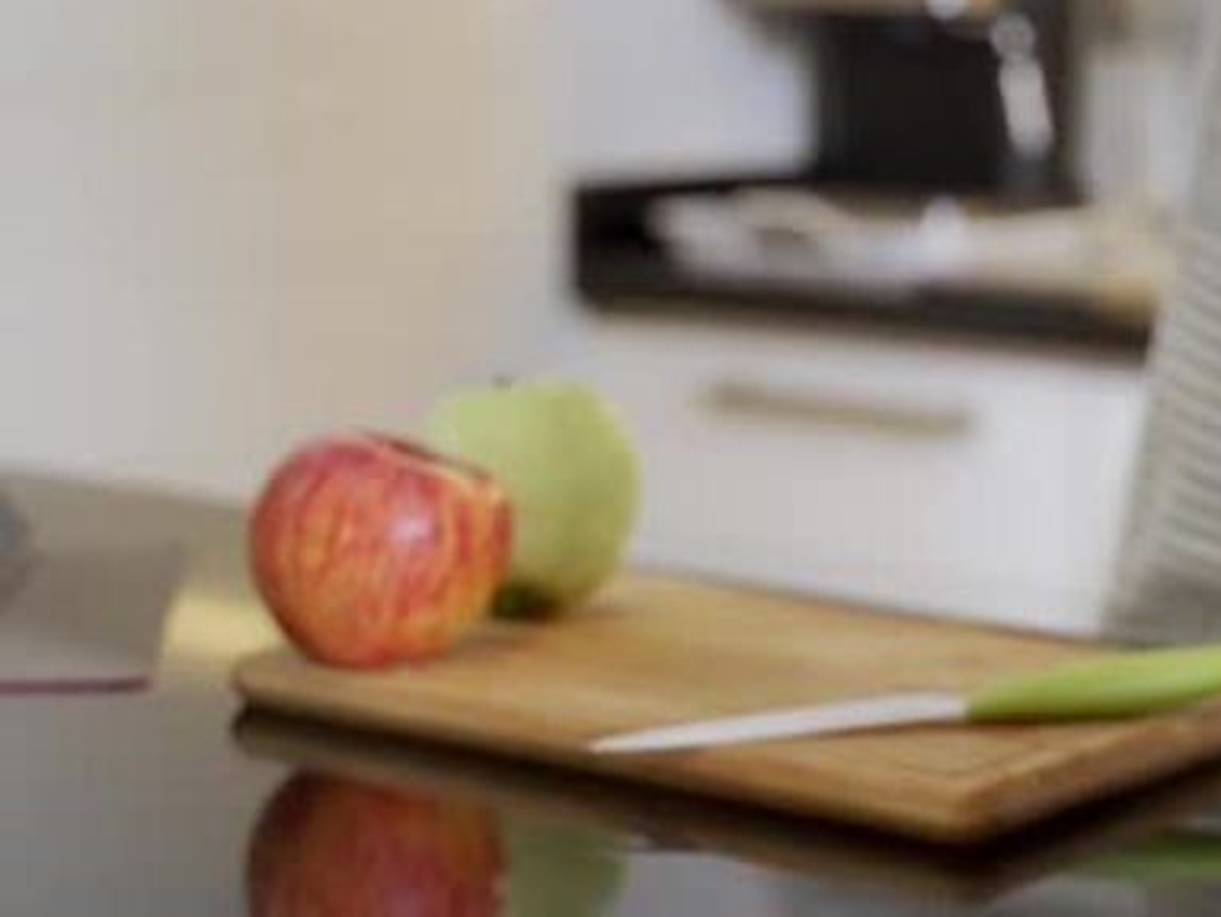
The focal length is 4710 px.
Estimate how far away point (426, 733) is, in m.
1.512
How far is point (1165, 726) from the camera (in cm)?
147.3
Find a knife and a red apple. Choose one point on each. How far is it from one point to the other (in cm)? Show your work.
Knife: at (989, 704), depth ~ 146.8 cm
Red apple: at (375, 547), depth ~ 152.9 cm
Gap across the image ~ 20.6 cm
Depth gap = 152.9 - 146.8 = 6.1 cm
Total distance = sqrt(gap across the image**2 + depth gap**2) = sqrt(20.6**2 + 6.1**2) = 21.5 cm
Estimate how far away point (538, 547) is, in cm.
163.1
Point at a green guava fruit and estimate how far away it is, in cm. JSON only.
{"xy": [548, 484], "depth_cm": 162.6}
